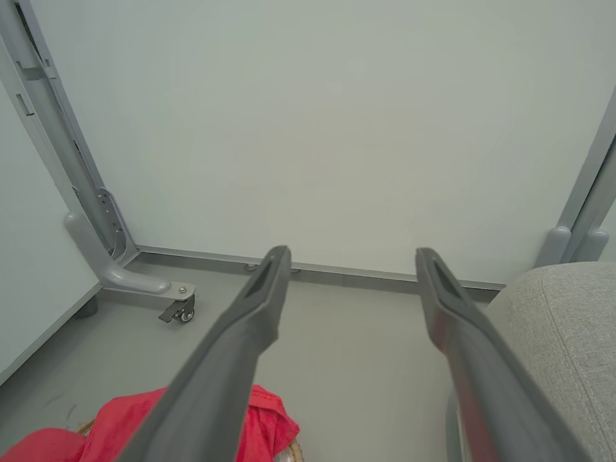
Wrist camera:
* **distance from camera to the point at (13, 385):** 629 millimetres
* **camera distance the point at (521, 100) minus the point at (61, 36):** -126 millimetres
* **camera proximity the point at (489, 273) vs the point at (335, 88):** The point at (335, 88)
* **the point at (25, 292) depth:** 581 millimetres
